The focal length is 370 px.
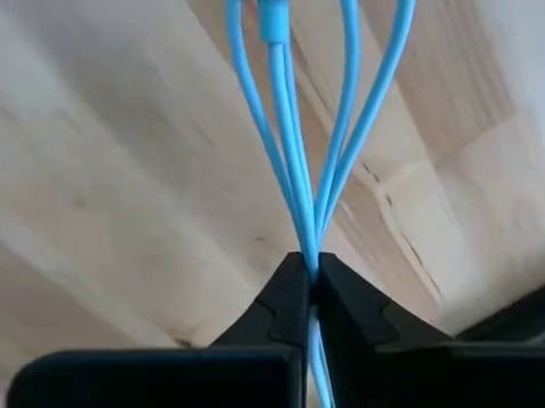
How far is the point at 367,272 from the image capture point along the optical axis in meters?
0.172

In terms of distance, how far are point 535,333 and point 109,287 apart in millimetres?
217

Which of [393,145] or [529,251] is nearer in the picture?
[393,145]

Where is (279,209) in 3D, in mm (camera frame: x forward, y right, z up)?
(149, 3, -2)

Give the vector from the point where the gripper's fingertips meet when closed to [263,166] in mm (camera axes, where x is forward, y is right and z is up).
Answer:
(31, -16, 33)

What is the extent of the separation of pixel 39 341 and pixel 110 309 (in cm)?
3.5

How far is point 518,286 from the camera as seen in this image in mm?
194

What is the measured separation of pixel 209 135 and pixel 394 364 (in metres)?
0.101

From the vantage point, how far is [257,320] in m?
0.066

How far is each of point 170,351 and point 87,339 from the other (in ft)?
0.506

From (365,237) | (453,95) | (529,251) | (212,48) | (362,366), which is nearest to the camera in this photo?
(362,366)

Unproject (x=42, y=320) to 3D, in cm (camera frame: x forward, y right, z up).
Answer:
(15.5, -9.7, -4.9)

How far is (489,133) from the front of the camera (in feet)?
0.485

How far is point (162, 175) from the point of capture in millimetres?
135

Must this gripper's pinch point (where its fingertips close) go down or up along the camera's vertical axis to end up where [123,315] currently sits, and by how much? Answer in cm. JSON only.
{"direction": "down", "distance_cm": 3.0}

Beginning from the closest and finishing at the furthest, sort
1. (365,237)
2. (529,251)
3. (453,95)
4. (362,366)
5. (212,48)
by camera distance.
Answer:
(362,366) → (212,48) → (453,95) → (365,237) → (529,251)

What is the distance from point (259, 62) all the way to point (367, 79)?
0.128ft

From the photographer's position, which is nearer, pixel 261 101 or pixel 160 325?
pixel 261 101

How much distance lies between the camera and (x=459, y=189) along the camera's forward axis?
0.520 ft

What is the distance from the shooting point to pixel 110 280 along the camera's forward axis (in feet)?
0.497

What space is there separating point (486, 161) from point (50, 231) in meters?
0.177

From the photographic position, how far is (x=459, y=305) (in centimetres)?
19.4

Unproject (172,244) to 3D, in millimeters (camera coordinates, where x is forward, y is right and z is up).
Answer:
(148, -40, -16)

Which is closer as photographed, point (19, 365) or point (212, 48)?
point (212, 48)

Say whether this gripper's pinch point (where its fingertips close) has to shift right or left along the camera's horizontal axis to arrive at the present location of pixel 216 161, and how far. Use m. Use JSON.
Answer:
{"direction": "left", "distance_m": 0.033}

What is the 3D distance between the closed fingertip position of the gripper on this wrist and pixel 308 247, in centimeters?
1.7

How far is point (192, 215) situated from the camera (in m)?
0.144
